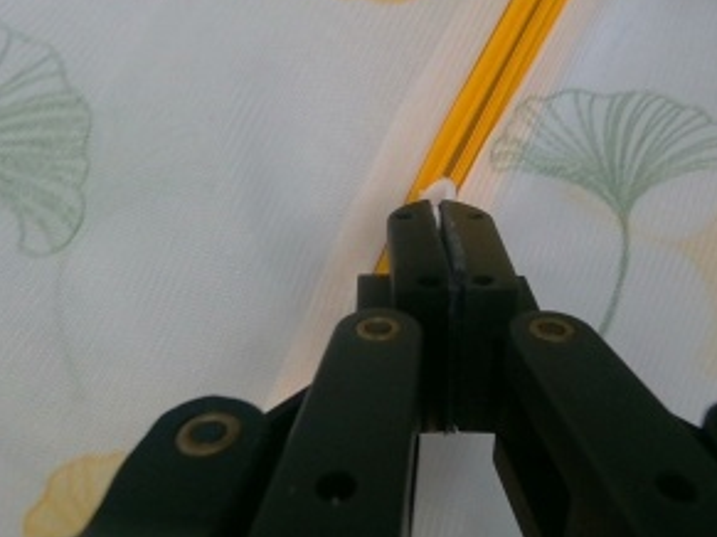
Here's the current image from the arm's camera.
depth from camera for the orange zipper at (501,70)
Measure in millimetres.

Close to 122 mm.

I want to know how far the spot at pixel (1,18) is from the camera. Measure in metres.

0.122 m from the camera.

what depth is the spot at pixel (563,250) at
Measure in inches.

Around 4.5 in.

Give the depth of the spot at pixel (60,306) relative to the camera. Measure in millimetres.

About 110 mm.

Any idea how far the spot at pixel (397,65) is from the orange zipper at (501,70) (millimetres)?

They're about 24 mm apart.

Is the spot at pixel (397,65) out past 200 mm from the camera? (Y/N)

N

